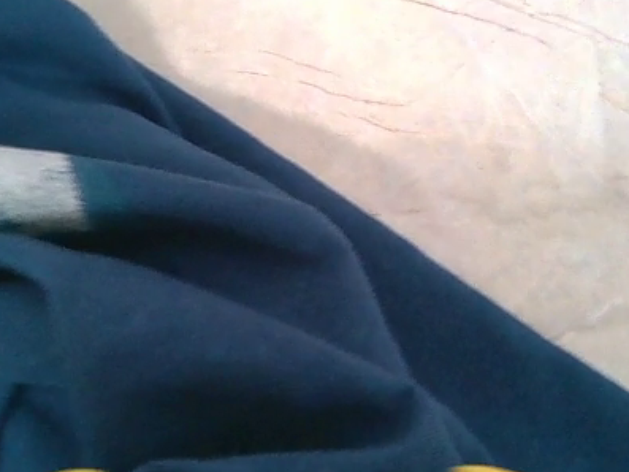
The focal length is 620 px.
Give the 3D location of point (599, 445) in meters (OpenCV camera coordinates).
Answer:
(0.068, 0.050, 0.150)

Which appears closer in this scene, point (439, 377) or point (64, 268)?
point (64, 268)

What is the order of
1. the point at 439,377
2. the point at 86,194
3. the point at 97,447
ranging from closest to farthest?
the point at 97,447
the point at 86,194
the point at 439,377

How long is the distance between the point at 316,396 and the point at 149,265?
4.3 cm

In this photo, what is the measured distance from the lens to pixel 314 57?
0.174m

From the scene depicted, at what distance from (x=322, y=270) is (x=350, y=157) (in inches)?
1.93

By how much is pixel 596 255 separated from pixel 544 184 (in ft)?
0.074

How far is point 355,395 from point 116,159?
0.238 feet

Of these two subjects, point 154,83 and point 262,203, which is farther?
point 154,83

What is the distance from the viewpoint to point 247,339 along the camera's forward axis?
4.10 inches

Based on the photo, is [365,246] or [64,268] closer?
[64,268]

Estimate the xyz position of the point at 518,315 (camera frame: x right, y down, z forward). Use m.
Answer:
(0.052, 0.021, 0.163)

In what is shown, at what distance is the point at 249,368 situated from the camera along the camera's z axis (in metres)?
0.102

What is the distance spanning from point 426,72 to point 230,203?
7.8cm

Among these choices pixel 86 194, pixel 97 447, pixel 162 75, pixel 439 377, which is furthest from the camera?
pixel 162 75

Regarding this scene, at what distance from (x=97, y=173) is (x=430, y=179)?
0.291 ft

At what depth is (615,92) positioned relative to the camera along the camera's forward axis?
0.563ft

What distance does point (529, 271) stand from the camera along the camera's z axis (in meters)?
0.164

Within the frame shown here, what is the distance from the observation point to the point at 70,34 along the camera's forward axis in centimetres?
14.6

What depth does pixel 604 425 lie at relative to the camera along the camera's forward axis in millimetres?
151

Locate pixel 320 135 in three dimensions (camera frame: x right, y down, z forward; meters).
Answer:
(0.001, -0.027, 0.170)

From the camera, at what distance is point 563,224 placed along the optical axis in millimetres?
166

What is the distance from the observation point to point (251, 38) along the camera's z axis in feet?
0.574
